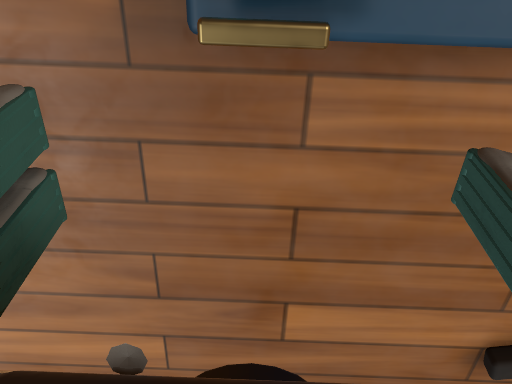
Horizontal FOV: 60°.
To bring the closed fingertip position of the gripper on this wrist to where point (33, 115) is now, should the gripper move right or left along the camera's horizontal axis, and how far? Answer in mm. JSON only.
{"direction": "left", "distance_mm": 60}

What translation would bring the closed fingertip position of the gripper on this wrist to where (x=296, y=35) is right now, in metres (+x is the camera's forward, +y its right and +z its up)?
(0.100, 0.021, 0.074)

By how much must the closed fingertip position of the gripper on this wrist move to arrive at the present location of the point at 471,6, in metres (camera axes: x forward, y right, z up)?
(0.113, 0.119, 0.094)

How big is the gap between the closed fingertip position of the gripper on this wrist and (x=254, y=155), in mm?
227

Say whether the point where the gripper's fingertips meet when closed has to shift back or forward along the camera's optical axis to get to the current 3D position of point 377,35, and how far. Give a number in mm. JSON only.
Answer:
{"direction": "forward", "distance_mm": 123}

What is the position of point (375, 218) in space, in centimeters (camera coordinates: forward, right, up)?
(39.1, 10.5, -2.3)

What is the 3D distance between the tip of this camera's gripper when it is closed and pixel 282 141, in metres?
0.22

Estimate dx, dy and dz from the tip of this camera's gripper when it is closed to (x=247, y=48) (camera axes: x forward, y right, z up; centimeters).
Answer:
(17.8, -0.6, 9.2)

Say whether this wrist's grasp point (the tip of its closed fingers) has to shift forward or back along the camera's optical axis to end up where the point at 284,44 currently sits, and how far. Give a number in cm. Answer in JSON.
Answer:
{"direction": "forward", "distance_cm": 10.3}

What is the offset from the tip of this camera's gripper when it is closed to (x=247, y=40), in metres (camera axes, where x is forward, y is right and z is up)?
(0.102, -0.005, 0.072)

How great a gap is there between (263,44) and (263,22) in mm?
11

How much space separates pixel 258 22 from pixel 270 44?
13 mm

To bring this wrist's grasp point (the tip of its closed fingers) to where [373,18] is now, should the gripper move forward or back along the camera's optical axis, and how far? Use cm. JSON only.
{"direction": "forward", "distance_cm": 11.7}

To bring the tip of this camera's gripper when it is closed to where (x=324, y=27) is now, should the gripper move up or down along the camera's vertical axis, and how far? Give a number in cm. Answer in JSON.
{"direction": "up", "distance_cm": 7.7}

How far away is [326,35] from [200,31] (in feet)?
0.22

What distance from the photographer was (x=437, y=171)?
36.3 cm

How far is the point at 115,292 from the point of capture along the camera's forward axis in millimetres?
451

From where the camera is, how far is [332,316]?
18.27 inches

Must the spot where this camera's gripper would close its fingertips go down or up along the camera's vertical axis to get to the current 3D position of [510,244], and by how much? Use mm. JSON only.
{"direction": "down", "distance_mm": 20}

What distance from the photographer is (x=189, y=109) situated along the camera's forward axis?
33.7 centimetres
